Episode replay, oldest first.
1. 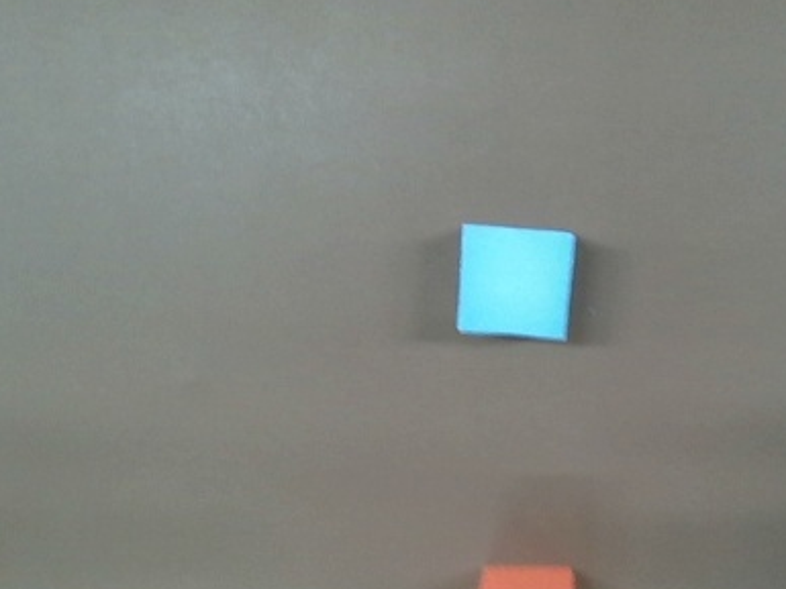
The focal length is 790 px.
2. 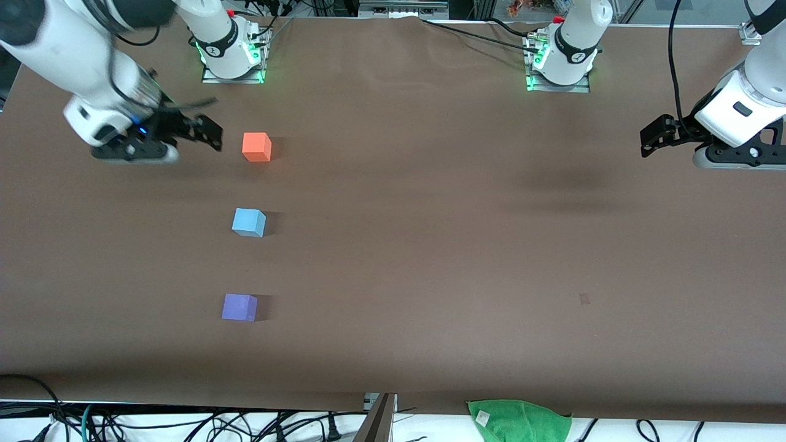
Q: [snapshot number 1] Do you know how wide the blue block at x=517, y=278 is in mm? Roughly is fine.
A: 66
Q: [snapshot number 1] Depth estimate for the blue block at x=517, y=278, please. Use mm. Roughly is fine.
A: 446
